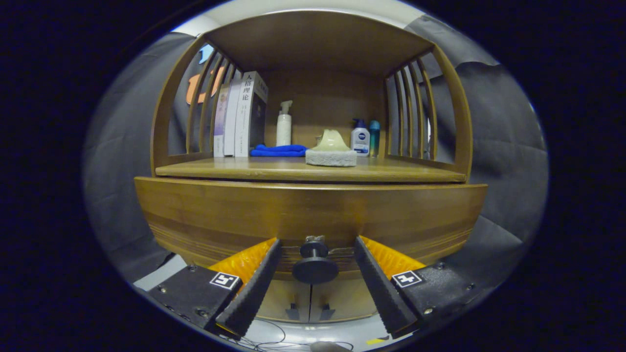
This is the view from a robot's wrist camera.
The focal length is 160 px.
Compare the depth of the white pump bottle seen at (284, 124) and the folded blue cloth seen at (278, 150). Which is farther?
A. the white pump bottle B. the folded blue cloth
A.
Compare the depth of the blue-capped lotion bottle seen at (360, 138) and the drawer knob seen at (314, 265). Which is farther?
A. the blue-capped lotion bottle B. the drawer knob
A.
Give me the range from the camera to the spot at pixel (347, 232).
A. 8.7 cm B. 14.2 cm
B.
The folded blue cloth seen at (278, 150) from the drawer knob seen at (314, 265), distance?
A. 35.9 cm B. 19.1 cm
A.
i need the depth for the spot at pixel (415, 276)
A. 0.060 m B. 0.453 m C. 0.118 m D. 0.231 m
A.
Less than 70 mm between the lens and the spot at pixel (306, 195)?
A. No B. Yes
A.
